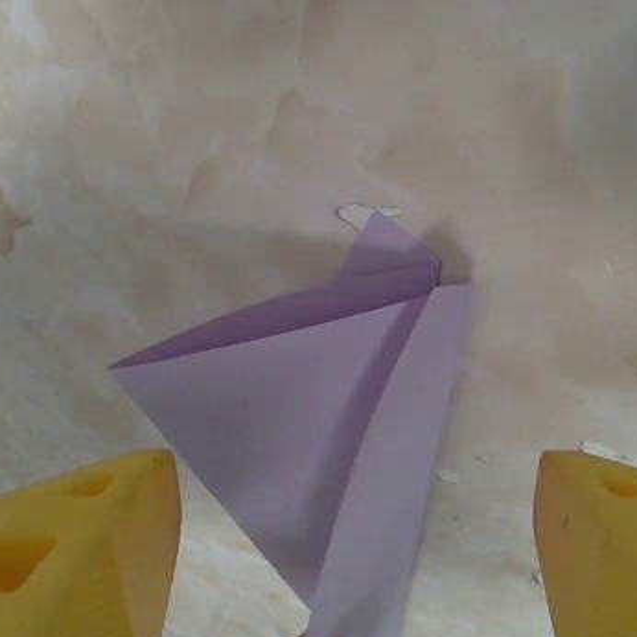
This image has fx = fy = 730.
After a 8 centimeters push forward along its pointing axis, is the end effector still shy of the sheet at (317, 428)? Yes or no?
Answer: No.
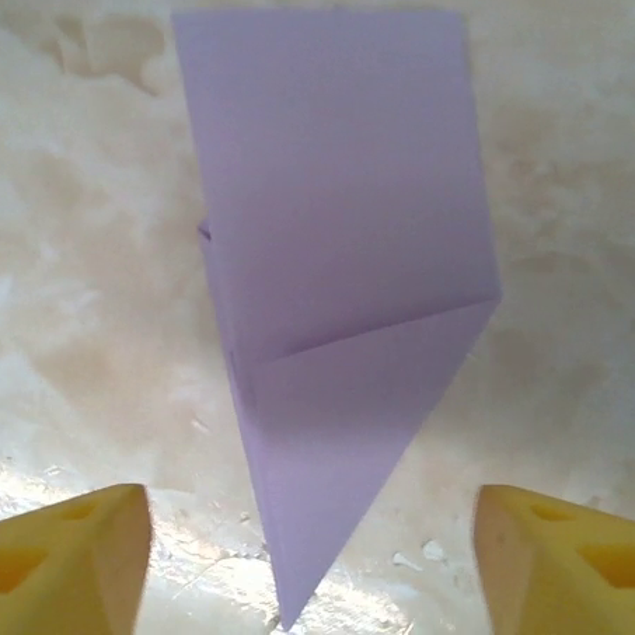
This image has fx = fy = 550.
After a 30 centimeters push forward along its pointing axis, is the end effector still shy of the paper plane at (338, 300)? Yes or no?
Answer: No.
